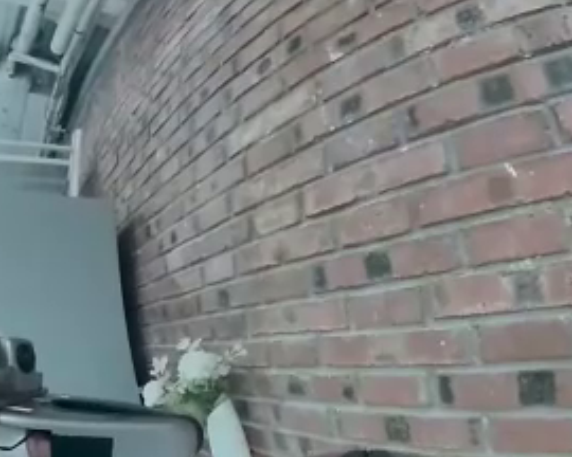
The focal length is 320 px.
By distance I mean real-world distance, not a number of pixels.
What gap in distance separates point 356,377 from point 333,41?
53.2 cm

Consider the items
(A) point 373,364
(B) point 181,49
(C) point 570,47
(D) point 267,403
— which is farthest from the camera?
(B) point 181,49

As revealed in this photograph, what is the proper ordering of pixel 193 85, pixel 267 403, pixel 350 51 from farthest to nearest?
pixel 193 85 > pixel 267 403 > pixel 350 51

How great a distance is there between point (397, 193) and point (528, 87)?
8.06 inches

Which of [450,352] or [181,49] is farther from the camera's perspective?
[181,49]

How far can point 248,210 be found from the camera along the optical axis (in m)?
0.62

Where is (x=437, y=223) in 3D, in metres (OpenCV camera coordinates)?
(0.179, -0.012, 0.359)

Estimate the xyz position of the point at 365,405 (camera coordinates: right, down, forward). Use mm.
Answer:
(106, 255, 405)

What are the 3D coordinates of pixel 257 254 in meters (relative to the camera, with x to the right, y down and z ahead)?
(-0.052, 0.047, 0.590)

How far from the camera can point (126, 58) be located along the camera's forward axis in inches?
52.85

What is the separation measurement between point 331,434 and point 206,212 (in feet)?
1.69

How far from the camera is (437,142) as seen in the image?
0.37 meters

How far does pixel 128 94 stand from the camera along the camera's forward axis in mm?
1228

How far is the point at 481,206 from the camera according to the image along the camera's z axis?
1.054 feet

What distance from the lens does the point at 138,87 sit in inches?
44.95

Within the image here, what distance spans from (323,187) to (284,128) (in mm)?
145

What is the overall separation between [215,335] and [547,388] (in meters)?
0.63

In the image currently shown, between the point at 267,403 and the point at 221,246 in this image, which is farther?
the point at 221,246

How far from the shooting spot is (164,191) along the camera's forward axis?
2.932 ft

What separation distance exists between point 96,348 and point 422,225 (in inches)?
35.46

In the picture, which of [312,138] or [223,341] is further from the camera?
[223,341]

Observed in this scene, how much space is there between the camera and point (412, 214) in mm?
384

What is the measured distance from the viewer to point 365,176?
440 millimetres
